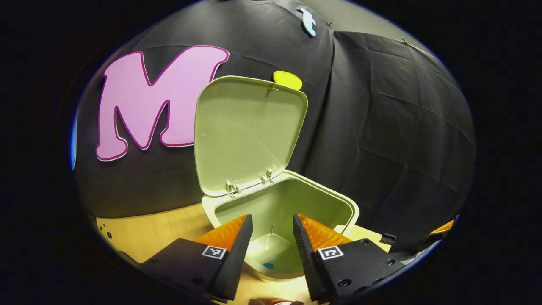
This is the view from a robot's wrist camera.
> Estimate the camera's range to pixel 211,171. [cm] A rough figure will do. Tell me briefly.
The range from the camera to pixel 211,171 is 17 cm.
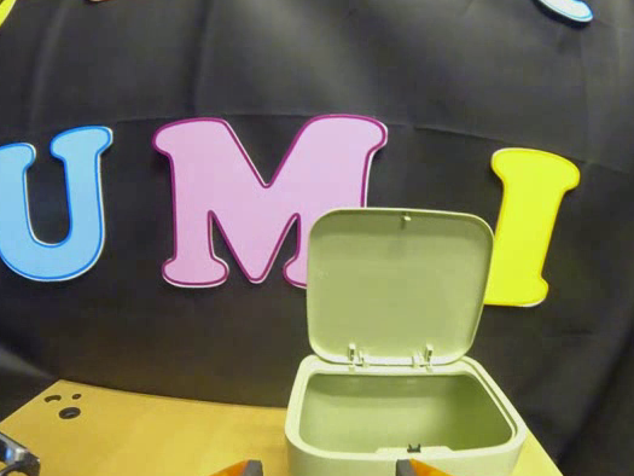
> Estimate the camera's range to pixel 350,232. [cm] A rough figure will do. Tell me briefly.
The range from the camera to pixel 350,232 is 38 cm.
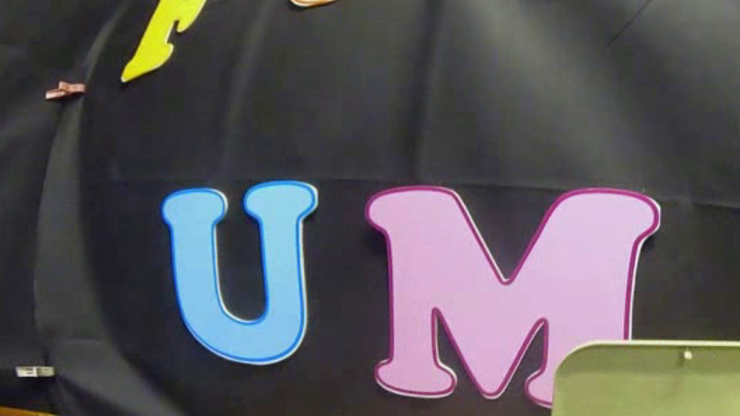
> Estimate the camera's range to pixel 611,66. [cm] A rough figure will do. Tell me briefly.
The range from the camera to pixel 611,66 is 44 cm.
